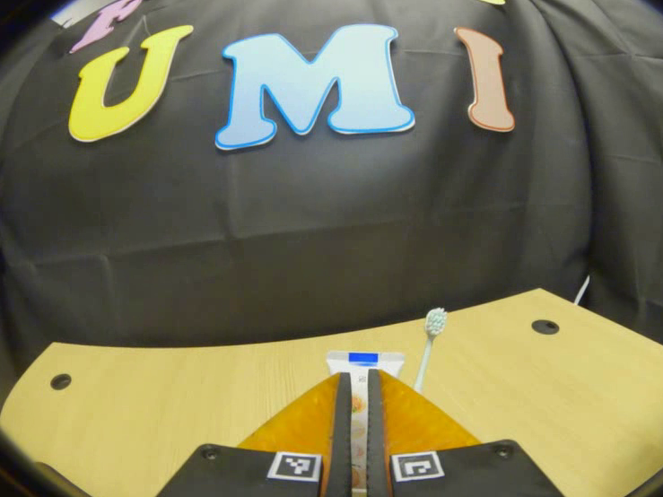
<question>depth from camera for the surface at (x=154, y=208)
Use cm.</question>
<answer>I'd estimate 50.0cm.</answer>
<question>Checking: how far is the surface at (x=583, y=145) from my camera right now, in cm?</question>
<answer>The camera is 56.0cm from the surface at (x=583, y=145).</answer>
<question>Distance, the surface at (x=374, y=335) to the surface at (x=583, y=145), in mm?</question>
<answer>It's about 888mm.</answer>
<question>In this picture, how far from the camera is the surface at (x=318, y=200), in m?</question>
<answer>0.535m or so.</answer>
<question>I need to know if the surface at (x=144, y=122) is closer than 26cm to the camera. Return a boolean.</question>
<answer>false</answer>
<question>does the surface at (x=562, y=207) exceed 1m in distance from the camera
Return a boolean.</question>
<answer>false</answer>
